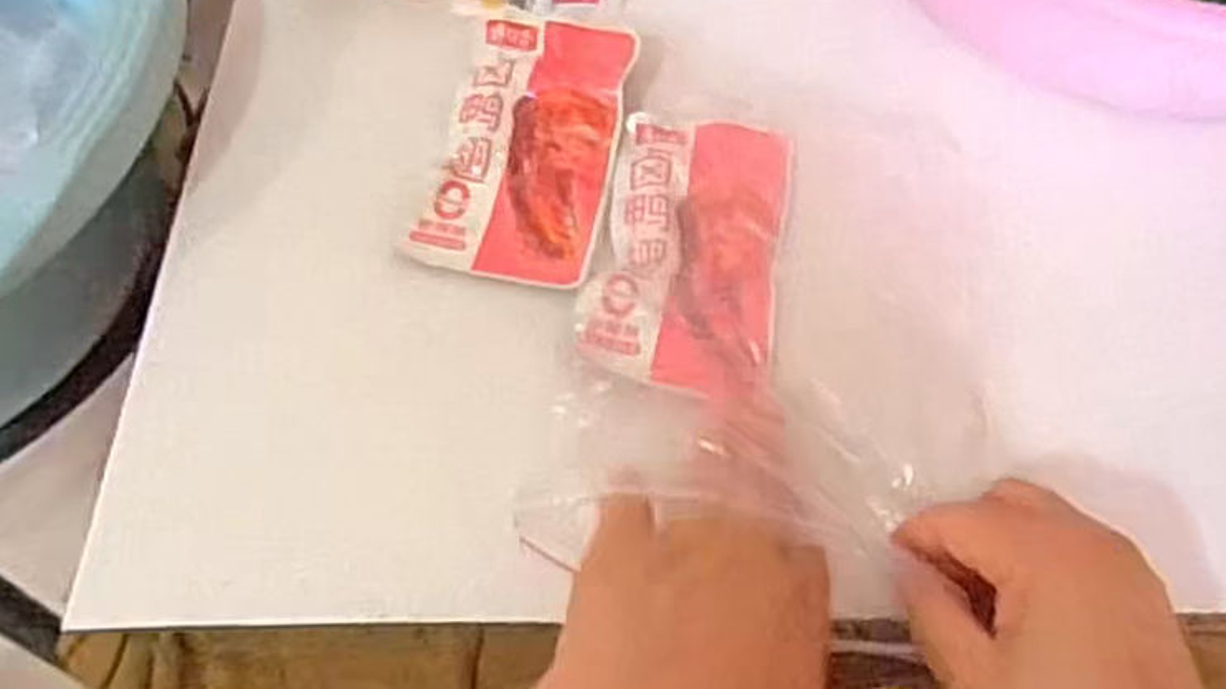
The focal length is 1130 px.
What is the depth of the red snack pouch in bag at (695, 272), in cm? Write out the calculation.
Endpoints: (696, 122), (696, 396)
True size: about 11.1 cm
Size in the image = 396 - 122 = 274 px
Depth = focal length * true size / size in the image = 1130 * 11.1 / 274 = 45.8 cm
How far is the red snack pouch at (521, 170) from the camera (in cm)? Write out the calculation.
Endpoints: (555, 19), (490, 278)
True size: about 11.5 cm
Size in the image = sqrt((555 - 490)^2 + (278 - 19)^2) = 267 px
Depth = focal length * true size / size in the image = 1130 * 11.5 / 267 = 48.7 cm
